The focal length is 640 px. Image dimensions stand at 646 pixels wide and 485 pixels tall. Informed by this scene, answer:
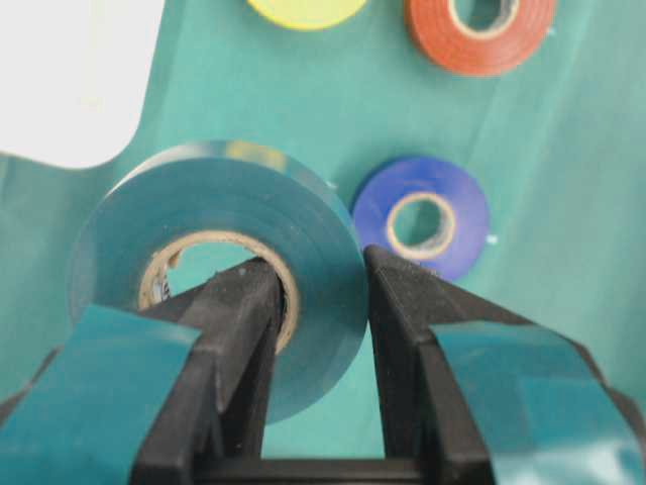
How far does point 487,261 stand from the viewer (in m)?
0.378

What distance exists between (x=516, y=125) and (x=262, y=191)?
0.844 ft

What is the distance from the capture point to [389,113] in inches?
13.84

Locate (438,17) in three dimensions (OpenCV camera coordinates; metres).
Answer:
(0.064, -0.111, 0.324)

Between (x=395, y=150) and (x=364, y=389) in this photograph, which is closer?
(x=395, y=150)

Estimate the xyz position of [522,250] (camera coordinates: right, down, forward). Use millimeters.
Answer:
(124, 7, 378)

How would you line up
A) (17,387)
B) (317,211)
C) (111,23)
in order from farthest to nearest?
(17,387) → (111,23) → (317,211)

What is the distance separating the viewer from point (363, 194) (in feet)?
1.126

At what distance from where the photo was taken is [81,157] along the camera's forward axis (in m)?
0.311

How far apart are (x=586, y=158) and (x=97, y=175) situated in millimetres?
275

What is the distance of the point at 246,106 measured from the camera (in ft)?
1.128

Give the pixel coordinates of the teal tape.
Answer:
(217,258)

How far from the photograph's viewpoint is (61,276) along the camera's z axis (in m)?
0.360

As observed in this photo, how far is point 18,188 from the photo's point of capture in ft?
1.135

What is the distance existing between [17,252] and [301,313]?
0.841 feet

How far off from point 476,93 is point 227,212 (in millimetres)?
248

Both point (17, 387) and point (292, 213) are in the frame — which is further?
point (17, 387)

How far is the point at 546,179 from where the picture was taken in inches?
14.52
